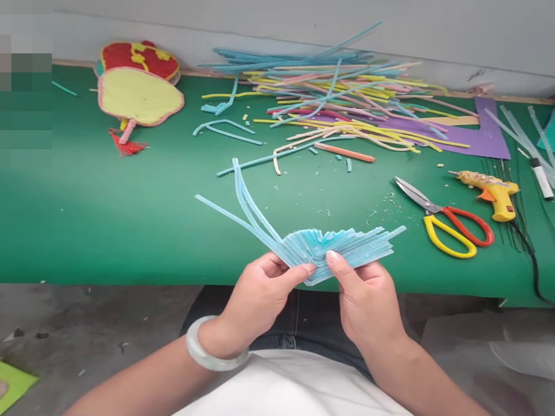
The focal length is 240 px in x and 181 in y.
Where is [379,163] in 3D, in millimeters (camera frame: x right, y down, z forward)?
(199, -113, 451)

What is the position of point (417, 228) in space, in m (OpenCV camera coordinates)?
(0.237, 0.046, 0.388)

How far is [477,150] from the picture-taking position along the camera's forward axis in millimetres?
473

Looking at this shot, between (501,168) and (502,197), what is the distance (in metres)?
0.111

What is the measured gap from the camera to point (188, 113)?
50.2cm

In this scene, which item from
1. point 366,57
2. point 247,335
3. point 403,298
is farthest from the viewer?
point 403,298

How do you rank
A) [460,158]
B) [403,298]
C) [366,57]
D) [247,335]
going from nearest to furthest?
[247,335] < [460,158] < [366,57] < [403,298]

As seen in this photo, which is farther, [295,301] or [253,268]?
[295,301]

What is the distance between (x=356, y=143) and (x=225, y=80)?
1.201ft

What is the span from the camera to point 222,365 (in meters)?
0.226

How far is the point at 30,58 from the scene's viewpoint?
20.88 inches

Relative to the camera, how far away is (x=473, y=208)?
0.408 meters

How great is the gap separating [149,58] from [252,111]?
24.4 cm

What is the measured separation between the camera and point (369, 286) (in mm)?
225

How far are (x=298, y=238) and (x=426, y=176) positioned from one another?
0.342 meters

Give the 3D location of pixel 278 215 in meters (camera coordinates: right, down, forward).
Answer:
(0.004, 0.018, 0.392)

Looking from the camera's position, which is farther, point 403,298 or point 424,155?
point 403,298

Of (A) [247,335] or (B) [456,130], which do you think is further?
(B) [456,130]

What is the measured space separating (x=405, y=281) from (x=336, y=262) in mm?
188

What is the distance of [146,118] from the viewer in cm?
47.9

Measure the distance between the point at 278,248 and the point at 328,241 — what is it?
5.7cm

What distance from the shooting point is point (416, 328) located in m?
0.907

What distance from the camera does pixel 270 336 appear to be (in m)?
0.411
